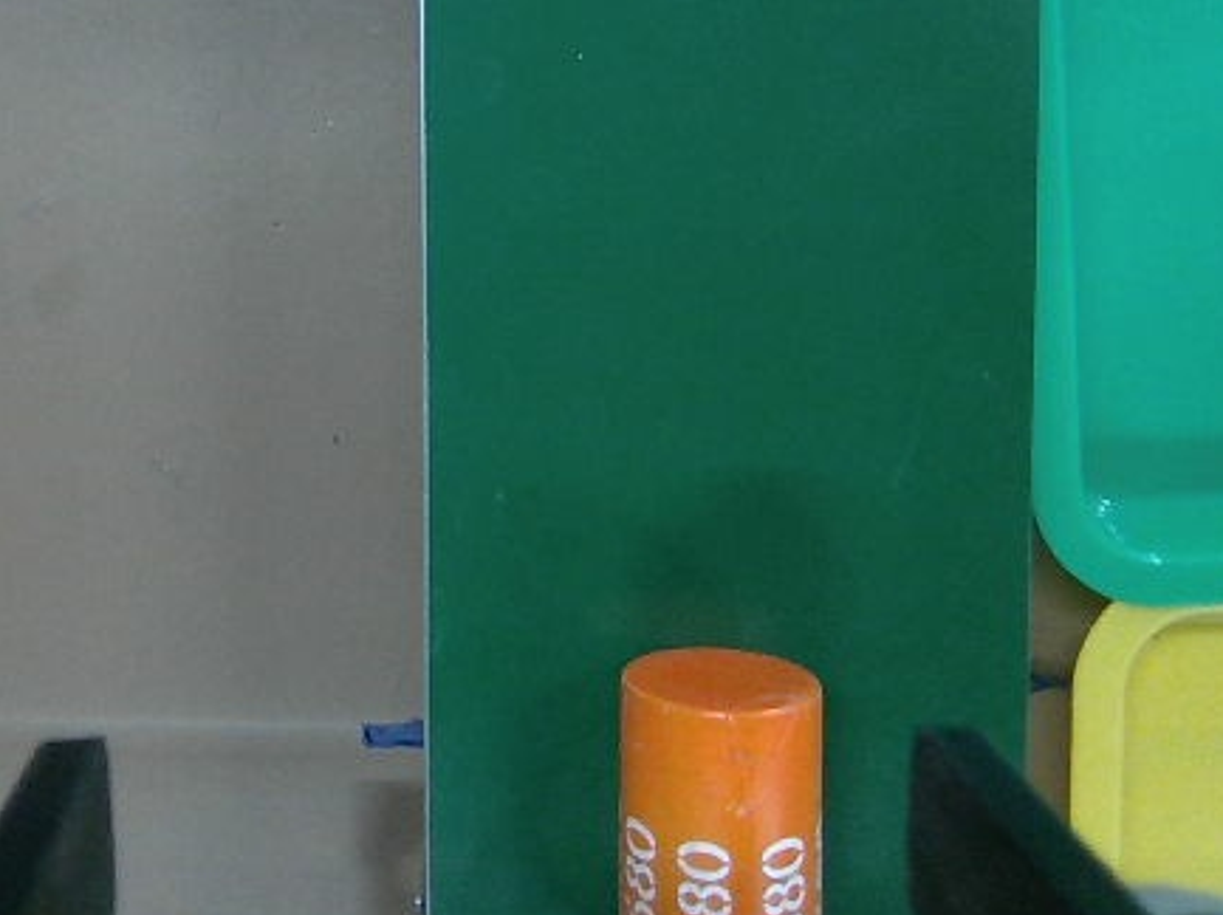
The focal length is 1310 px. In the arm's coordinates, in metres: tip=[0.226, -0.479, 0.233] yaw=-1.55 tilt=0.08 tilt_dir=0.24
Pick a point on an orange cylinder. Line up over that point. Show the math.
Orange cylinder: pixel (718, 721)
Going straight down, the gripper lands at: (471, 521)
Gap right in the image ≈ 0.051 m
Gap up in the image ≈ -0.037 m
Image right, in the arm's axes = (cos(yaw), sin(yaw)) = (cos(-1.55), sin(-1.55)) = (0.021, -1.000)
Image up, in the arm's axes = (-sin(yaw), cos(yaw)) = (1.000, 0.021)
Move = gap right × image right + gap up × image up = 0.051 × (0.021, -1.000) + (-0.037) × (1.000, 0.021) = (-0.036, -0.052) m
Goal = tip + move = (0.226, -0.479) + (-0.036, -0.052) = (0.190, -0.531) m
Length of the move = √((-0.036)² + (-0.052)²) = 0.063 m
Lined up already (within 0.02 m)? 0.063 ≥ 0.02, so no
